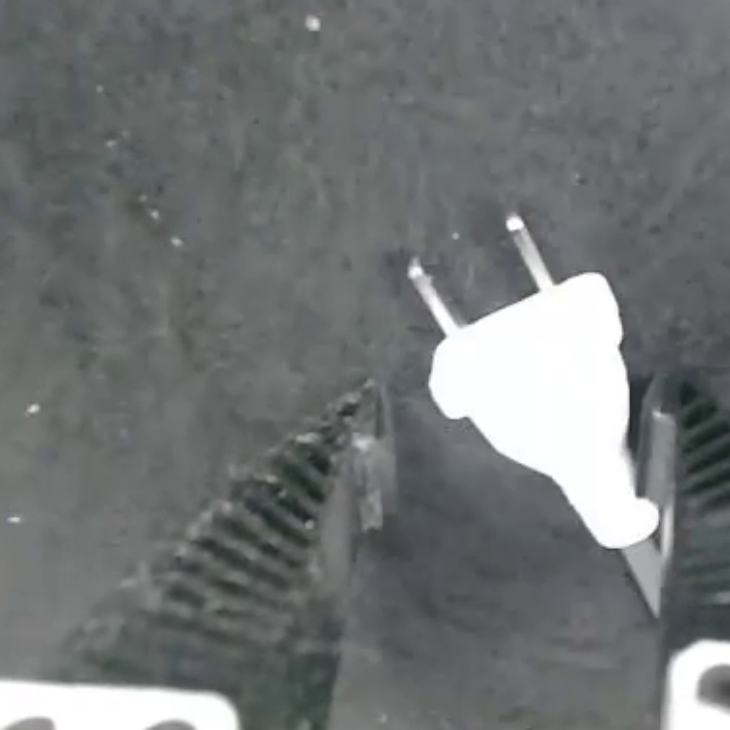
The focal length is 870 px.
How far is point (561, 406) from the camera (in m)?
0.118
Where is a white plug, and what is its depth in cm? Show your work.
Position in the image: (533, 371)
Edges: (439, 406), (625, 370)
Size in the image = √((625 - 439)² + (406 - 370)²) = 189 px
Physical size ≈ 2.6 cm
Distance = focal length × physical size / size in the image = 870 × 2.6 / 189 = 12.0 cm
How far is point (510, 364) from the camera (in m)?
0.116
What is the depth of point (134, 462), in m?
0.129
